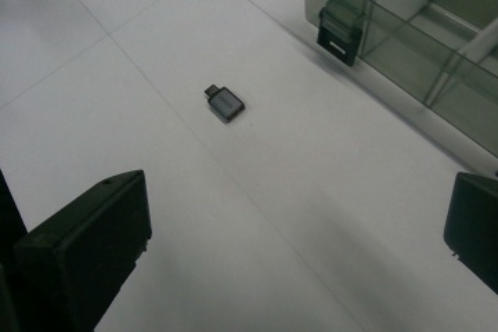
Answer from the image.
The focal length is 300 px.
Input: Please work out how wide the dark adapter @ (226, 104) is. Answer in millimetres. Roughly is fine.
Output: 15mm
